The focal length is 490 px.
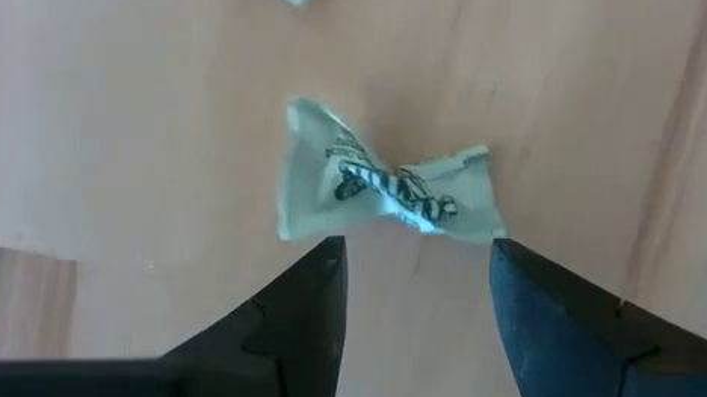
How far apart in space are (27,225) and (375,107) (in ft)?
0.307

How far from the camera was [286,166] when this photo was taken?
0.371ft

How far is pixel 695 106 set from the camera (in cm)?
11.1

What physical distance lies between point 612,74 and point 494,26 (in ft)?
0.100

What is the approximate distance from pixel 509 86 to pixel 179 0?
8.0 cm

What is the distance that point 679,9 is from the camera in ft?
0.349

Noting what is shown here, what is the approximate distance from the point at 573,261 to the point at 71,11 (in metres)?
0.136

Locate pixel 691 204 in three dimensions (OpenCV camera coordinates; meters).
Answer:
(0.084, 0.002, 0.117)

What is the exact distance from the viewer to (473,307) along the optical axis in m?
0.127

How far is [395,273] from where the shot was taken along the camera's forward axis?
126mm

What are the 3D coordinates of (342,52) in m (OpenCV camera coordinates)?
(-0.003, -0.034, 0.113)

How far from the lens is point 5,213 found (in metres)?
0.128

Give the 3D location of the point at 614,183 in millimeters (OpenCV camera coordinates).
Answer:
(64, -4, 117)

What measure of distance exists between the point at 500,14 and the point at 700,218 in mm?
71

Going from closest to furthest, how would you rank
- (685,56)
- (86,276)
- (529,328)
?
(529,328) < (685,56) < (86,276)

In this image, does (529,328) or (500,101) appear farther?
(500,101)

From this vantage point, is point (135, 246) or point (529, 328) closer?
point (529, 328)

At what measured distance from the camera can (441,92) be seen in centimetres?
11.4

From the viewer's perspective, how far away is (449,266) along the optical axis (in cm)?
12.4

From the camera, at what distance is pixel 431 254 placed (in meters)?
0.124

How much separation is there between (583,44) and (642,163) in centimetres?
3.3

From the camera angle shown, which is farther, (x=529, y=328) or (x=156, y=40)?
(x=156, y=40)

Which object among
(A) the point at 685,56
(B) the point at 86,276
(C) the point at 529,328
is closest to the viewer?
(C) the point at 529,328
